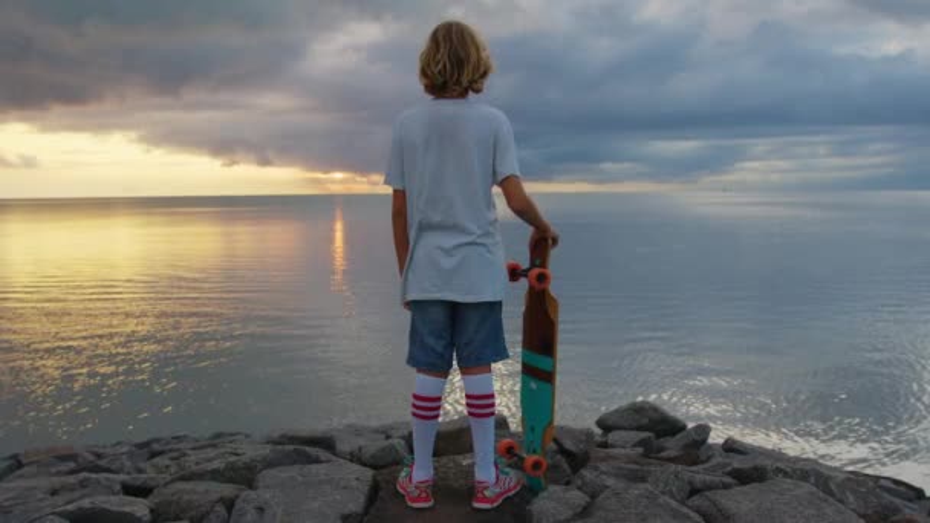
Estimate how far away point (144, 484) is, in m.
5.688
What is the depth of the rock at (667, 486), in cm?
531.2
